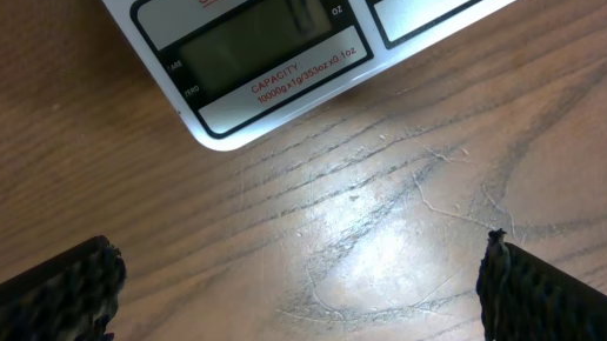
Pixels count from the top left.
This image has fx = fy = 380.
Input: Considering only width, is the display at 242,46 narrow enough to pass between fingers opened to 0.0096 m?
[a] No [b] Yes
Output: a
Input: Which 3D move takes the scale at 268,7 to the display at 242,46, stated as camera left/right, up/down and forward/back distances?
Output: Left: 0.009 m / down: 0.013 m / forward: 0.003 m
